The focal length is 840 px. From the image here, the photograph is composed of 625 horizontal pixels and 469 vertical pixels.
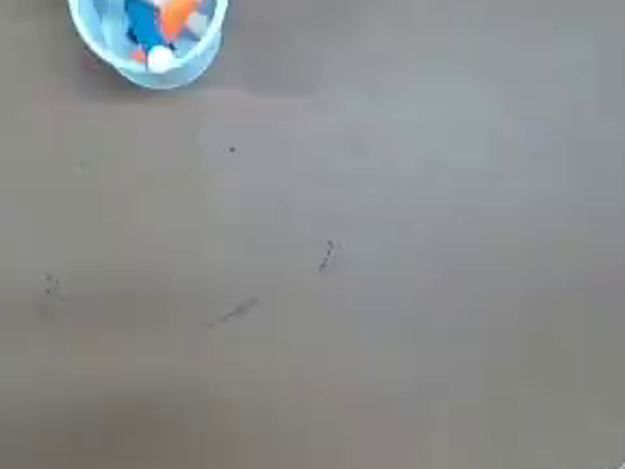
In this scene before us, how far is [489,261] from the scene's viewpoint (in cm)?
59.9

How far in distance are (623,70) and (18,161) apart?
421 millimetres

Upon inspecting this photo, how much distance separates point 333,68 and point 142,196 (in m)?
0.158

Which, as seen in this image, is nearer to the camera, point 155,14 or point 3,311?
point 155,14

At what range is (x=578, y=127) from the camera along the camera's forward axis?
600 millimetres

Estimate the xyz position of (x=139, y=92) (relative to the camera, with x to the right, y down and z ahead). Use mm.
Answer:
(-119, -97, 578)

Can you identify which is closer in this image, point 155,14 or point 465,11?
point 155,14

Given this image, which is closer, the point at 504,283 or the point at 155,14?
the point at 155,14

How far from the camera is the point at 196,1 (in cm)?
49.6

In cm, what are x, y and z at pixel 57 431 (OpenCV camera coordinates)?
(-18.3, 14.0, 58.1)

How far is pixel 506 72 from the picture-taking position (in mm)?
595

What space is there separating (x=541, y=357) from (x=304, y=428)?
175 mm

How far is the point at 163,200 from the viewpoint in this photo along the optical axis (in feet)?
1.907

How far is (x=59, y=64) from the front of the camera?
1.880ft

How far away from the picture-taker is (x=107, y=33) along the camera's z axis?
511mm

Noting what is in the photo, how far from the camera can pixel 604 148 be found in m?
0.602

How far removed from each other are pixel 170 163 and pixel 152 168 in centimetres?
1.2

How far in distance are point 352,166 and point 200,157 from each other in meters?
0.105

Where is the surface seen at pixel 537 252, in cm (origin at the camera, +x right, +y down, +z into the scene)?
(15.6, 1.4, 60.1)

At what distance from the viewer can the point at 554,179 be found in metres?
0.600

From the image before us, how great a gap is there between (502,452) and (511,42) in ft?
0.941
